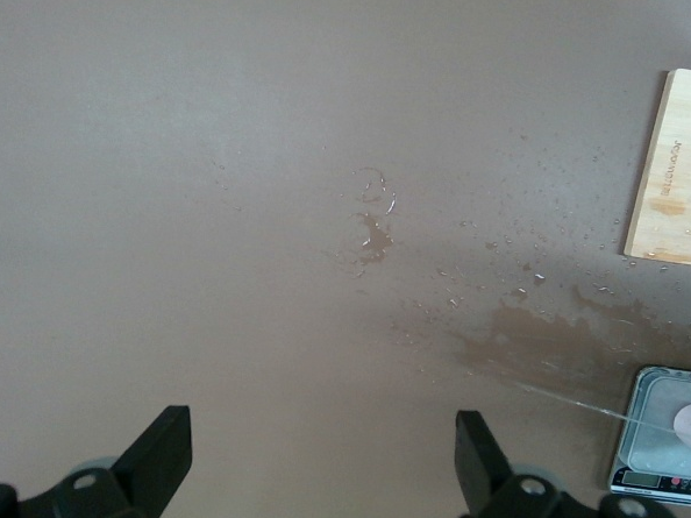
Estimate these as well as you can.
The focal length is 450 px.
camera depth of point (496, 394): 0.640 m
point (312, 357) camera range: 0.630 m
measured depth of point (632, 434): 0.614 m
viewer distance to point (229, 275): 0.611 m
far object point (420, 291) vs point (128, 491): point (420, 291)
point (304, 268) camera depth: 0.609 m
